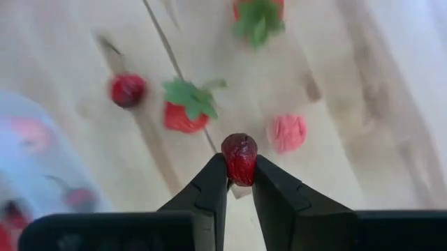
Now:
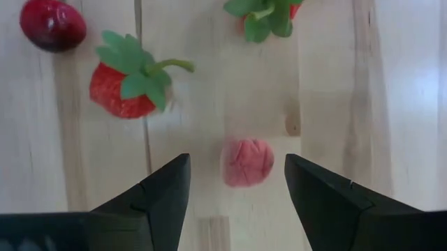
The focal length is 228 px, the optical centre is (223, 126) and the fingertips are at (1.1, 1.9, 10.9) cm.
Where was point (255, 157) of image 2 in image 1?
[292, 127]
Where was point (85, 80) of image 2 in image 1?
[156, 116]
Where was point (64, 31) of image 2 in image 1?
[137, 92]
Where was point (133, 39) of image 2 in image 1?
[177, 78]
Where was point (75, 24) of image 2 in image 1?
[139, 84]
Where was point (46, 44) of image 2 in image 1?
[126, 104]
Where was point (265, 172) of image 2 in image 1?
[303, 134]
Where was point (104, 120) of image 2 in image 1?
[180, 139]
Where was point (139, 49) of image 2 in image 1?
[184, 84]
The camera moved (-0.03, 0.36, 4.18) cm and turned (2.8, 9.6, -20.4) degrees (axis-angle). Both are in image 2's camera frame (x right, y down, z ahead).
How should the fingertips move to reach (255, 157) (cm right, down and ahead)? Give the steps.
Match in image 1: (292, 127)
Lens distortion: small
With the camera's turn undone = (292, 127) rotated by (-2.8, -9.6, 20.4) degrees = (246, 154)
Parallax in x = 246 − 255 = -9 px, too small to triangulate
Estimated depth ≈ 10.8 cm
Right of the camera = (x − centre x) × depth / focal length = (255 − 223) × 10.8 / 228 = 1.5 cm
Down from the camera = (y − centre y) × depth / focal length = (157 − 126) × 10.8 / 228 = 1.5 cm
Offset = (right, down, depth) − fingertips = (1.5, 1.5, 10.8) − (1.1, 1.9, 10.9) = (0.4, -0.4, -0.1) cm
Is that point where the fingertips would close? yes
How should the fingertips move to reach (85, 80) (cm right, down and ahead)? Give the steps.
Match in image 1: (156, 116)
Lens distortion: small
With the camera's turn undone = (156, 116) rotated by (-2.8, -9.6, 20.4) degrees = (119, 96)
Parallax in x = 119 − 85 = 34 px
Pixels from centre = 119 − 223 = -104 px
Depth = (focal length × move right − pixels from centre × move ahead) / parallax = (228 × (-0.03) − (-104) × 4.18) / 34 = (-6.84 − (-434.72)) / 34 = 427.88 / 34 = 12.6 cm
Right of the camera = (x − centre x) × depth / focal length = (85 − 223) × 12.6 / 228 = -7.6 cm
Down from the camera = (y − centre y) × depth / focal length = (80 − 126) × 12.6 / 228 = -2.5 cm
Offset = (right, down, depth) − fingertips = (-7.6, -2.5, 12.6) − (1.1, 1.9, 10.9) = (-8.7, -4.4, 1.7) cm
Is that point where the fingertips would close? no
